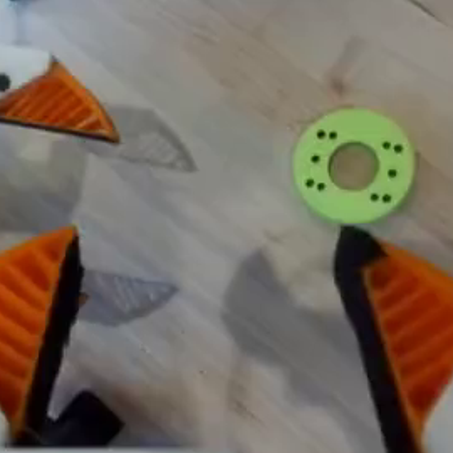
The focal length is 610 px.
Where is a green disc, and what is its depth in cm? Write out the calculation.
Pixel: (353, 166)
Opposite edges: (292, 166), (415, 166)
Size in pixels = 415 - 292 = 123 px
Real size: about 8.9 cm
Depth = focal length * real size / size in pixels = 610 * 8.9 / 123 = 44.1 cm
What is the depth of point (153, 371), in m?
0.51
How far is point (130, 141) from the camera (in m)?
0.51
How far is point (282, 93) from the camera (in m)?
0.49
